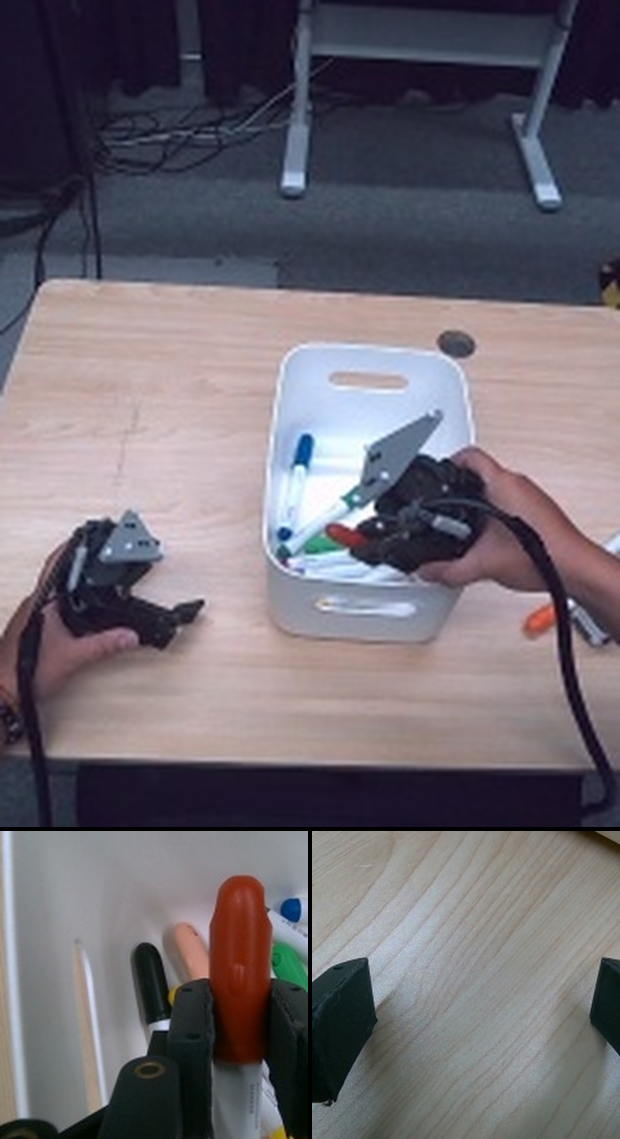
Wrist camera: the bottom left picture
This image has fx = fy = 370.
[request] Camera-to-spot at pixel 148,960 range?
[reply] 20.7 cm
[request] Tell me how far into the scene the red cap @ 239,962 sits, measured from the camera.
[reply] 9.0 cm
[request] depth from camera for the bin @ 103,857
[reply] 14.3 cm
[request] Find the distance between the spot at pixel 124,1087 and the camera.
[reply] 6.6 cm
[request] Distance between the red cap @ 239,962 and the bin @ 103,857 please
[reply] 7.8 cm
